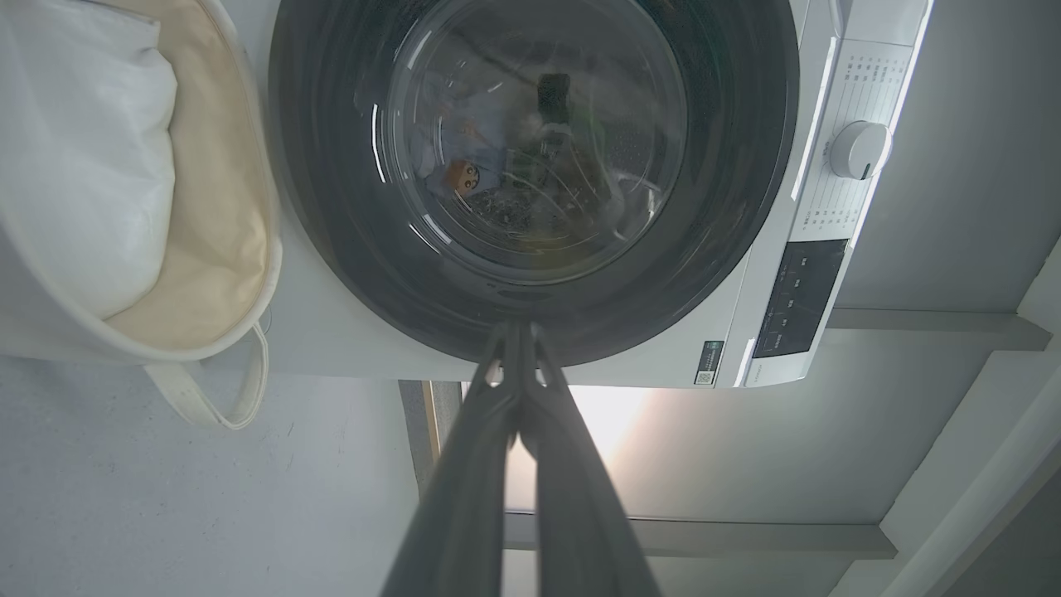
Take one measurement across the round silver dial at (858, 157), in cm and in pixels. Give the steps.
Physical size ≈ 6.3 cm
Edge pixels: (855, 178), (866, 121)
Apparent size = √((866 - 855)² + (178 - 121)²) = 58 px
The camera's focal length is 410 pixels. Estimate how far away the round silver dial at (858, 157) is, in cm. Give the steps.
Depth = focal length · physical size / apparent size = 410 · 6.3 / 58 = 44.5 cm
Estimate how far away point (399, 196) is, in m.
0.458
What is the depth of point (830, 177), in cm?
44.1
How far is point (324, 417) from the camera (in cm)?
96.2
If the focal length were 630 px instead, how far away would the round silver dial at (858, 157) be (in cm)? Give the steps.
Depth = focal length · physical size / apparent size = 630 · 6.3 / 58 = 68.4 cm
